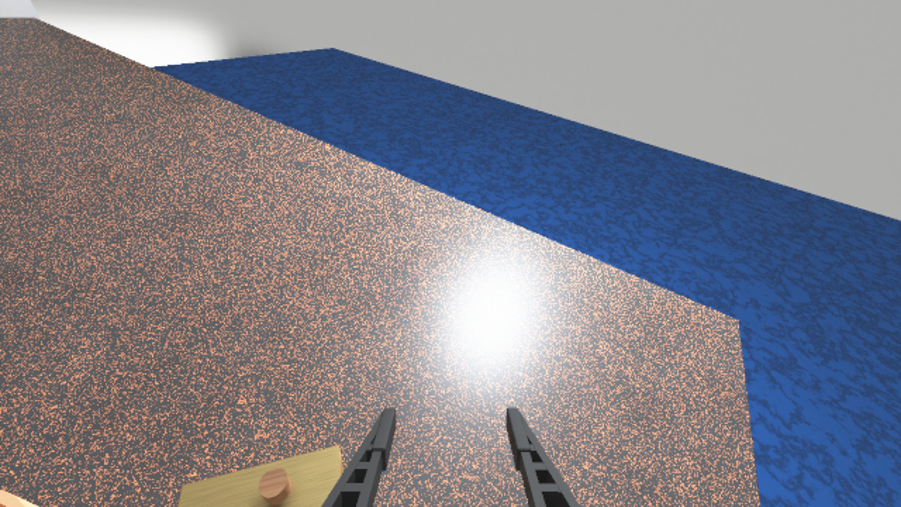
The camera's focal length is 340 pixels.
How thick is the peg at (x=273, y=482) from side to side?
1.5 cm
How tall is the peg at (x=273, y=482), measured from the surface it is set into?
1.4 cm
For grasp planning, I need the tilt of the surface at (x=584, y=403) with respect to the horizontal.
0 degrees
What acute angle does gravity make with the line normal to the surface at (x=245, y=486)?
0 degrees
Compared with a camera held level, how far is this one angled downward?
40 degrees
